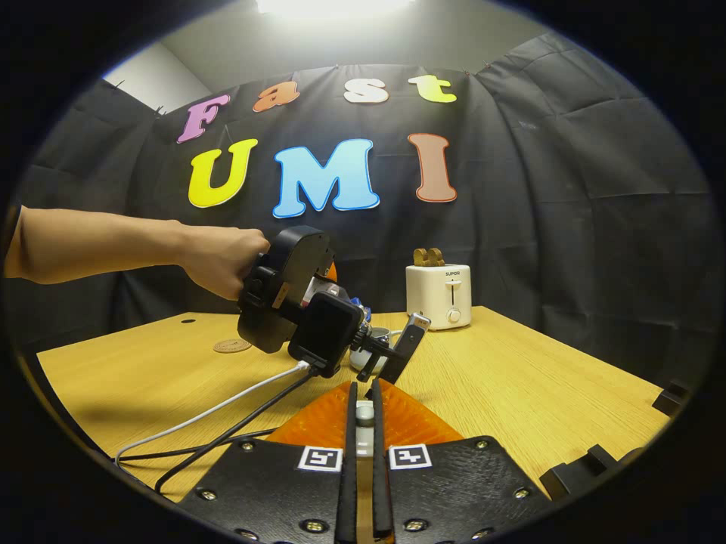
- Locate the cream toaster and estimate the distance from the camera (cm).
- <439, 296>, 52 centimetres
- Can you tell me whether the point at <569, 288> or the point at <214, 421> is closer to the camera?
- The point at <214, 421>
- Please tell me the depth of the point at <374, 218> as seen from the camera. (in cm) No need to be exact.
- 75 centimetres
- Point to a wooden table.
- <519, 377>
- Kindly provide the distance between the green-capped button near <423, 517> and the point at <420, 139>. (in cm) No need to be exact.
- No green-capped button visible
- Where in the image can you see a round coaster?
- <231, 344>
